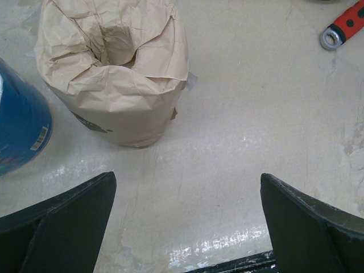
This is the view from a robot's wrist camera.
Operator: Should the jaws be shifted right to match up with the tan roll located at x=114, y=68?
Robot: no
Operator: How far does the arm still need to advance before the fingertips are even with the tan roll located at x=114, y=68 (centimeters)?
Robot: ~5.9 cm
